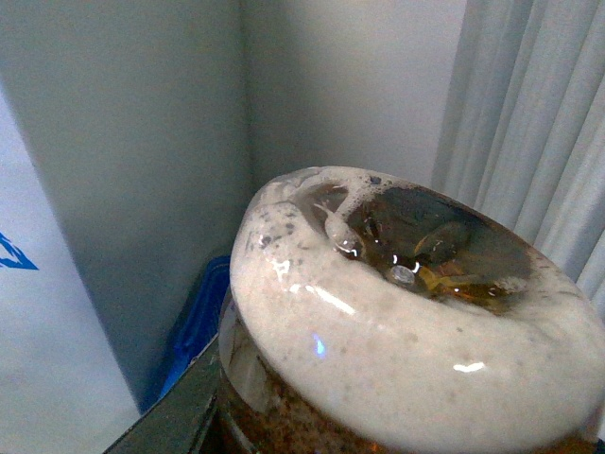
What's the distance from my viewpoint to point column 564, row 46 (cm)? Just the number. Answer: 38.0
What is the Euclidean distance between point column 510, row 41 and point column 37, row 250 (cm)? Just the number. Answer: 57.2
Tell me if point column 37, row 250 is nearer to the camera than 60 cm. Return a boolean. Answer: true
